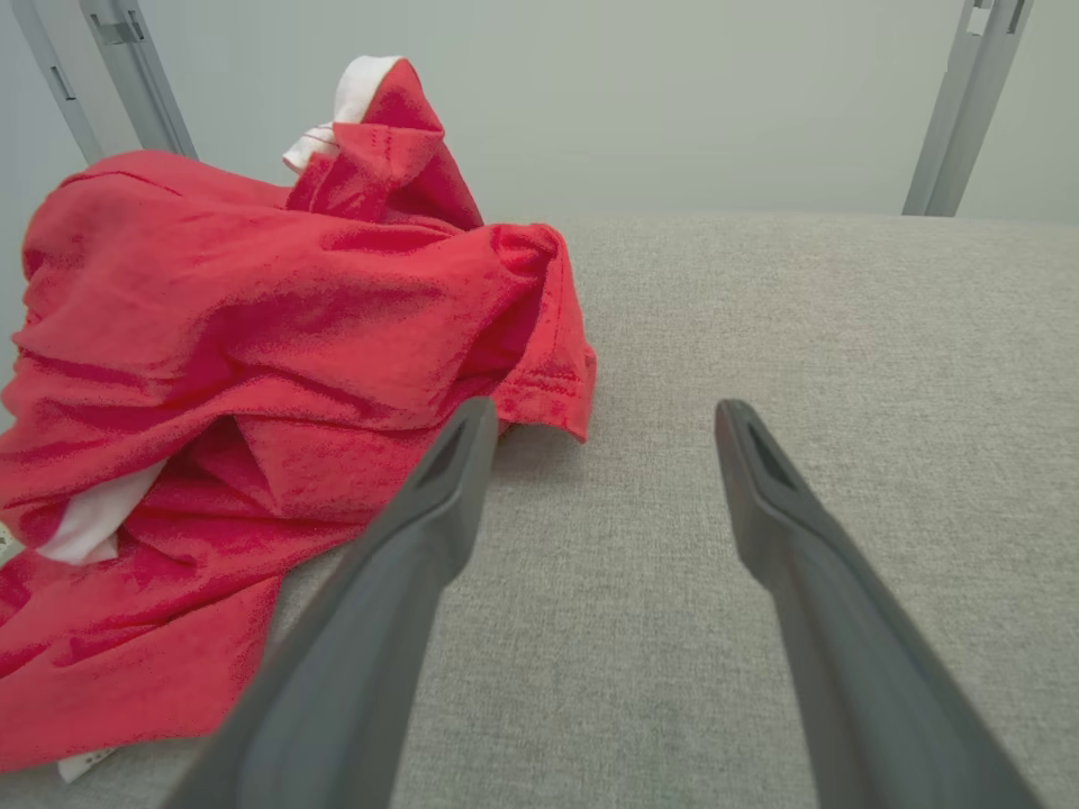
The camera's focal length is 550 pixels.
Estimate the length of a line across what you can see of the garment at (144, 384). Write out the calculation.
True size ≈ 14.3 cm
Opposite edges: (27, 234), (288, 568)
Apparent size = sqrt((288 - 27)^2 + (568 - 234)^2) = 424 px
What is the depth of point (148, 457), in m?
0.158
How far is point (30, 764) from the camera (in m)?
0.136
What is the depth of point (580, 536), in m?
0.198
